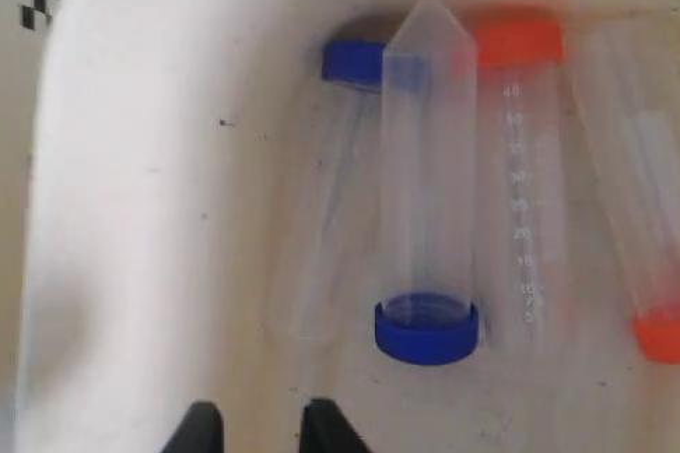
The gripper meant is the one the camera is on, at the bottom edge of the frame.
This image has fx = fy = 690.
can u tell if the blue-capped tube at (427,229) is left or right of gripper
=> right
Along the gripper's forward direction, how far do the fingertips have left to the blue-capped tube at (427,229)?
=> 131 mm
